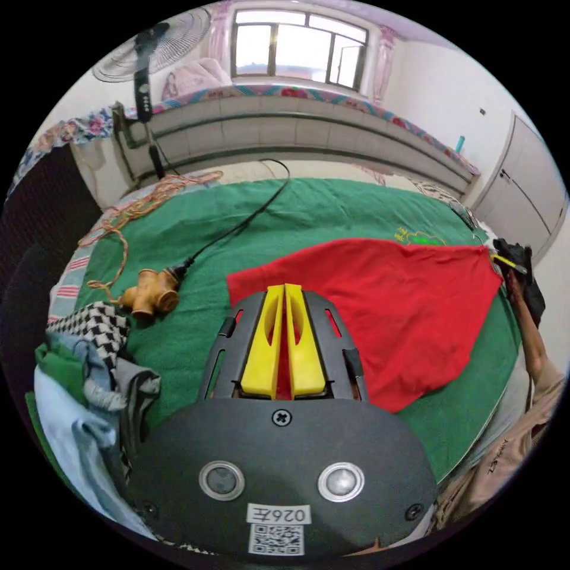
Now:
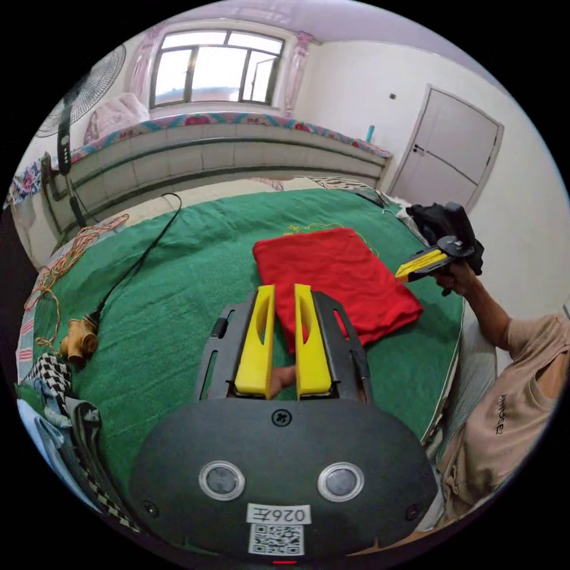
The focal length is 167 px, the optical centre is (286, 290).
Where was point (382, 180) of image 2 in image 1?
[466, 197]
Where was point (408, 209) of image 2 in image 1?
[494, 242]
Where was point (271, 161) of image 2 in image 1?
[364, 150]
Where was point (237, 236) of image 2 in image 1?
[351, 224]
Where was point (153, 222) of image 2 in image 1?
[256, 185]
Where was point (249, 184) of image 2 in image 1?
[352, 170]
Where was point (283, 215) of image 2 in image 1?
[393, 214]
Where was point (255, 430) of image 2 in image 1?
on the gripper
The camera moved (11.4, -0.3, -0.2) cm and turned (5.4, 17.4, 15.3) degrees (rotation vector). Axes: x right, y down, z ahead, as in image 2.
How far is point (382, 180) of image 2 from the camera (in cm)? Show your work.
Same point in image 1: (466, 197)
Lens distortion: too large to triangulate
Estimated depth ≈ 198.6 cm
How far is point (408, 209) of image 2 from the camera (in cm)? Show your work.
Same point in image 1: (494, 242)
Lens distortion: too large to triangulate
Estimated depth ≈ 65.9 cm
